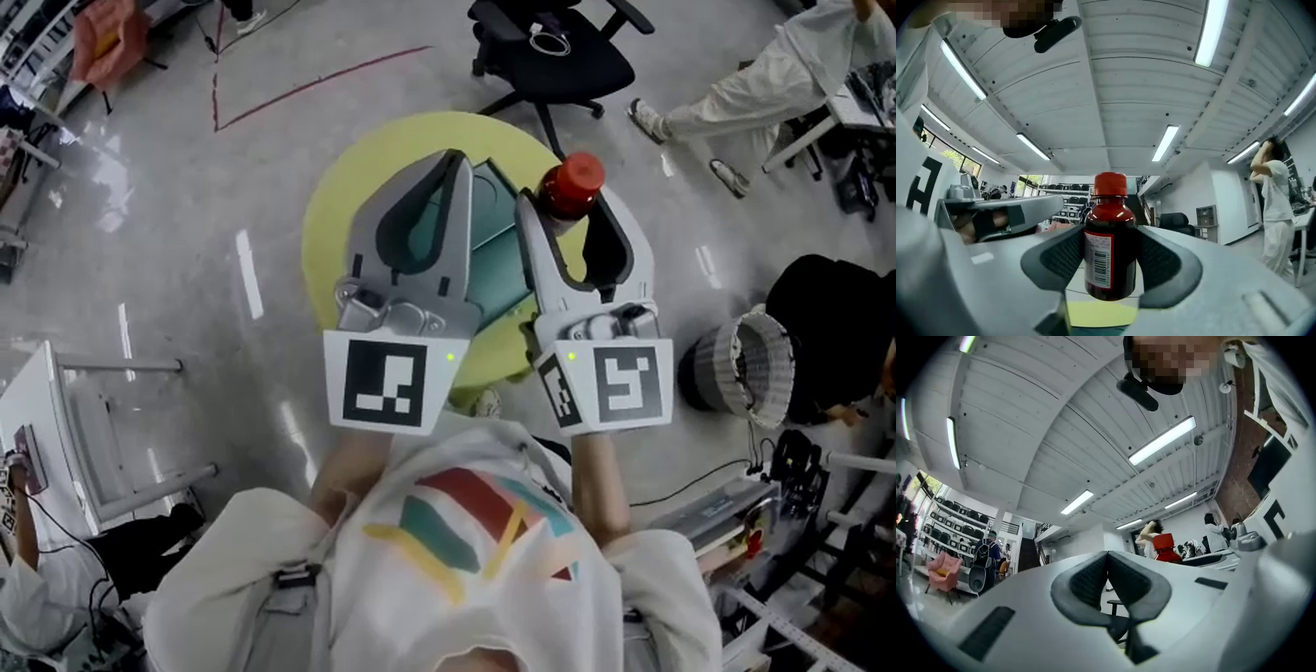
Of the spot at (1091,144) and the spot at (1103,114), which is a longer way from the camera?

The spot at (1091,144)

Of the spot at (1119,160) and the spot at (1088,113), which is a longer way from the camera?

The spot at (1119,160)

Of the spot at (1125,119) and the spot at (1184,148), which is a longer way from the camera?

The spot at (1184,148)

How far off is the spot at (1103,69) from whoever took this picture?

About 1.19 m

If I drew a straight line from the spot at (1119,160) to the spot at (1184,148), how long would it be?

About 1.87 m

